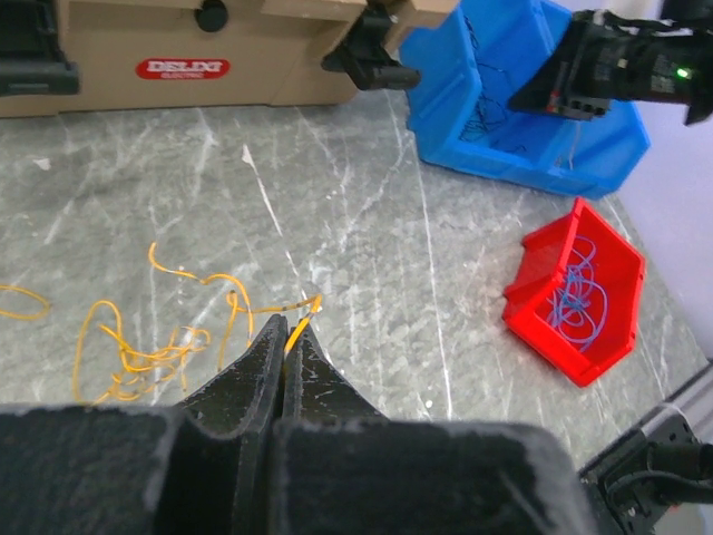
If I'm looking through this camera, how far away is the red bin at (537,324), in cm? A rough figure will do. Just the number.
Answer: 52
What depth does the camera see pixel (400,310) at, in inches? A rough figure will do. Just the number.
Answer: 19
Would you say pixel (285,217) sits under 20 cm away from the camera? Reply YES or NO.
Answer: NO
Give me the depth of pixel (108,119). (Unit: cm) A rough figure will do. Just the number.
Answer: 40
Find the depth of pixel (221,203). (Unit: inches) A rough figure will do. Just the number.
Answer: 17
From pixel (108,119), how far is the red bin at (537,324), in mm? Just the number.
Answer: 464
